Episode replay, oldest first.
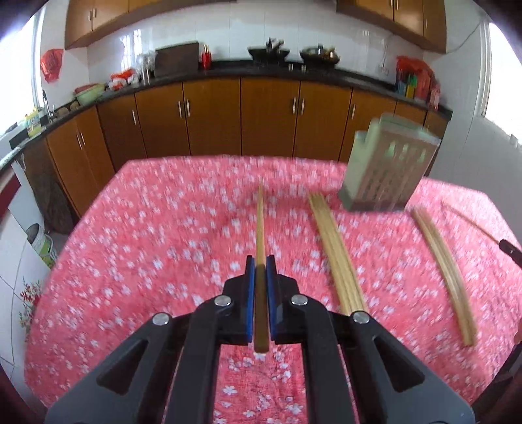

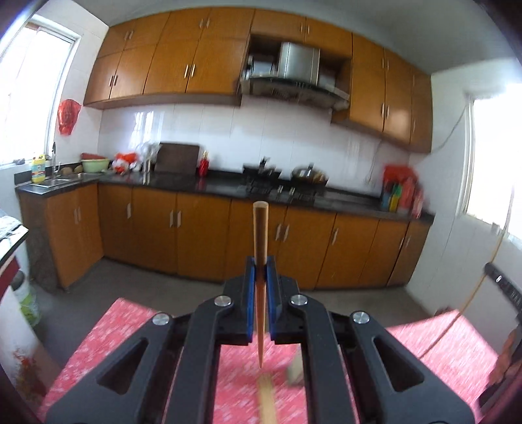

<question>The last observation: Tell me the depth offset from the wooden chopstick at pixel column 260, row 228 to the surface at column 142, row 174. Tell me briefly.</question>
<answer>Around 1.459 meters, I think.</answer>
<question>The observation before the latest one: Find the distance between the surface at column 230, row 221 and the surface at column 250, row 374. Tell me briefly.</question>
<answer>Roughly 0.185 meters in a straight line.</answer>
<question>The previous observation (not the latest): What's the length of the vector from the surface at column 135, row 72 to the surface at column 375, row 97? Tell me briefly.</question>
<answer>2.063 meters</answer>
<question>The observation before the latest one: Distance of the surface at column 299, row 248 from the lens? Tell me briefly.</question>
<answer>0.235 meters or so.</answer>
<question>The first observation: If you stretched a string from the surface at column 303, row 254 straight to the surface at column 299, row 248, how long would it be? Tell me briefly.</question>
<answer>Straight line: 0.009 meters.</answer>
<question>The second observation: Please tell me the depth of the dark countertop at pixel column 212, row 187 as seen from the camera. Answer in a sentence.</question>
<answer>I'd say 1.410 meters.</answer>
